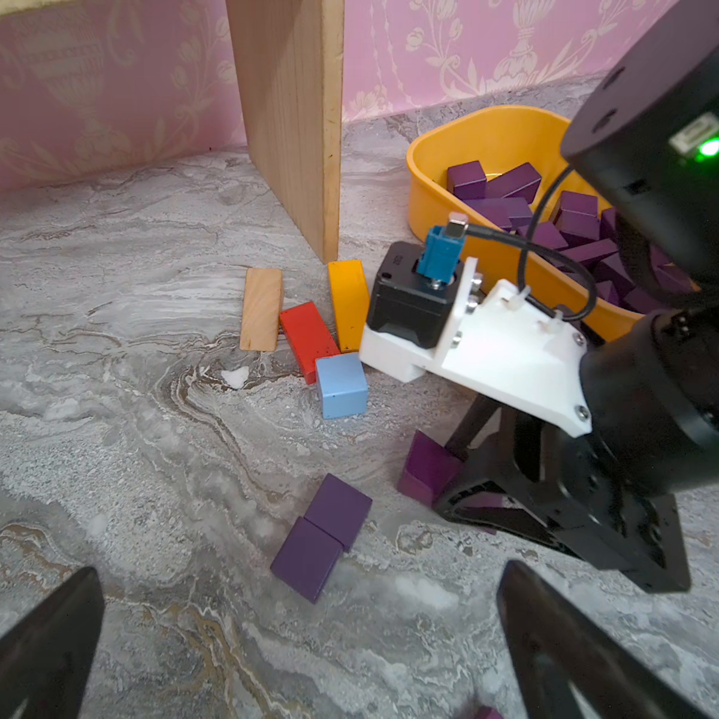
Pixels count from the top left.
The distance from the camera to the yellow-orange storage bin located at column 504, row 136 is 39.5 centimeters.
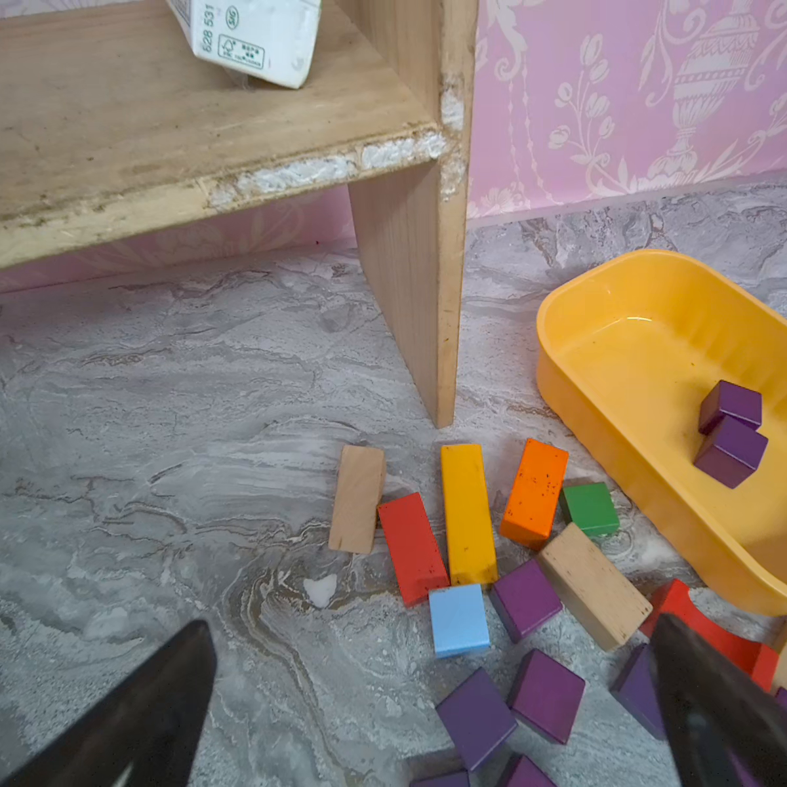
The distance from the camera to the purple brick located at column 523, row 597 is 25.0 centimeters.
